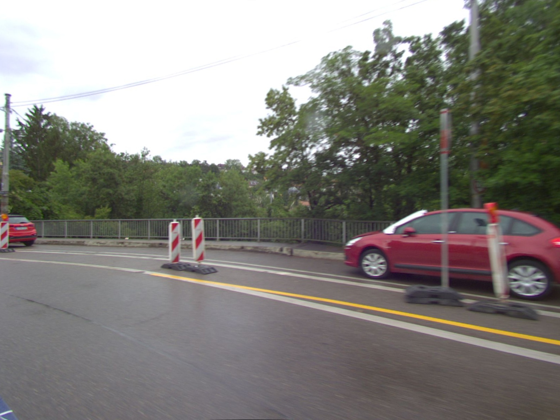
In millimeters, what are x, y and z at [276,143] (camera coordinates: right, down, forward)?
(-143, -2397, 13029)

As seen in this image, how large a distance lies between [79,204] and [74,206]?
2832 millimetres

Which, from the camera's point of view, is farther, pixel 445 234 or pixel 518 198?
pixel 518 198

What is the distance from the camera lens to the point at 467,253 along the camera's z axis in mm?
6466

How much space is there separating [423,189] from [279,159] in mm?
5080

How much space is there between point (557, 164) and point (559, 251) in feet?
13.3

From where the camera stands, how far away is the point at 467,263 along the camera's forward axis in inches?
254

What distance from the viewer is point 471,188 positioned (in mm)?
11195

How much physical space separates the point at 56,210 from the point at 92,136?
36.8 m

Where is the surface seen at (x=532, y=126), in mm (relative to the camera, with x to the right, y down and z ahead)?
(6828, -2215, 10047)

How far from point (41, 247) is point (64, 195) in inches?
1237

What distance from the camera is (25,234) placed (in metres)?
15.0

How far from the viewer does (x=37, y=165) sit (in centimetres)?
4813

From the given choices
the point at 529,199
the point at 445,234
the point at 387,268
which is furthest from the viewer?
the point at 529,199

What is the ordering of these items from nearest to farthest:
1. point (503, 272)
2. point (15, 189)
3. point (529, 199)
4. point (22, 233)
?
point (503, 272), point (529, 199), point (22, 233), point (15, 189)

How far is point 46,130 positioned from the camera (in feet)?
191

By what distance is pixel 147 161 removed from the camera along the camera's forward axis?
4329 centimetres

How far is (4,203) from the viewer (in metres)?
21.9

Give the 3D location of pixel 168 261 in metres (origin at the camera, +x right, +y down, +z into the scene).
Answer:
(-3.28, 1.47, 10.01)

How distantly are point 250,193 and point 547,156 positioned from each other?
4131 cm

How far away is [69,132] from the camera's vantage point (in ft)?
210

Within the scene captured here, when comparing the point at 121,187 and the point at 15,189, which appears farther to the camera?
the point at 121,187

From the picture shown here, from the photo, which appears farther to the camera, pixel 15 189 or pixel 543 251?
pixel 15 189
